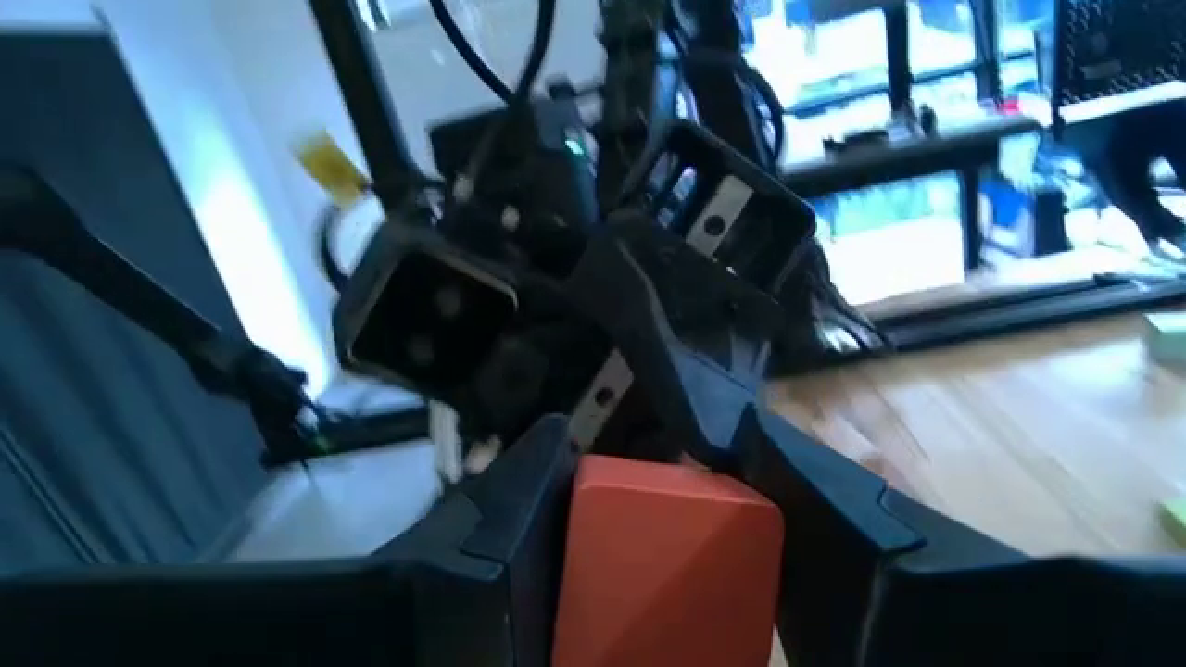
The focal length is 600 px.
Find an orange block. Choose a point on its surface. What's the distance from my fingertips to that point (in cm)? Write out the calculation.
Where the fingertips would meet: pixel (662, 437), depth ≈ 10.9 cm
Orange block: pixel (673, 554), depth ≈ 7.8 cm
Forward = object depth - fingertip depth = 7.8 - 10.9 = -3.1 cm
Right of the fingertips ≈ -0.2 cm
Down from the fingertips ≈ 1.0 cm
Distance = sqrt(forward^2 + right^2 + down^2) = sqrt((-3.1)^2 + (-0.2)^2 + 1.0^2) = 3.3 cm
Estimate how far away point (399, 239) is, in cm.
17.2
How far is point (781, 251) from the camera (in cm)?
17.6
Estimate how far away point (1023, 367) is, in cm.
53.8
